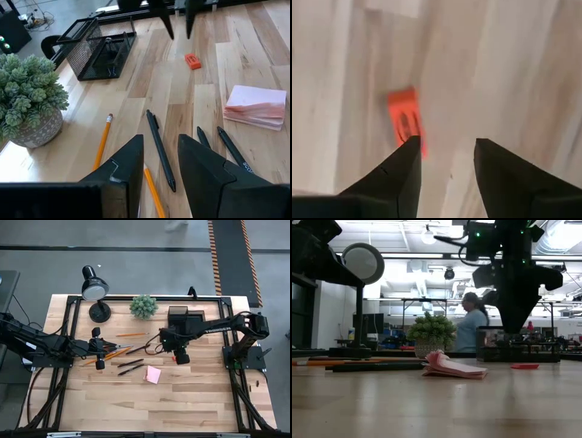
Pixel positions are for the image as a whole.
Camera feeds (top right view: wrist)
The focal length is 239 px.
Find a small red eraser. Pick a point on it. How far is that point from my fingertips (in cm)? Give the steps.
Where the fingertips would meet: at (450, 145), depth ≈ 10.9 cm
Small red eraser: at (407, 121), depth ≈ 17.0 cm
Ahead = object depth - fingertip depth = 17.0 - 10.9 = 6.1 cm
Right of the fingertips ≈ -2.5 cm
Down from the fingertips ≈ -0.7 cm
Straight-line distance = sqrt(ahead^2 + right^2 + down^2) = sqrt(6.1^2 + (-2.5)^2 + (-0.7)^2) = 6.6 cm
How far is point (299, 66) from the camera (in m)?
0.162
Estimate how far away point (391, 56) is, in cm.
16.2
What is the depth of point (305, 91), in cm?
16.7
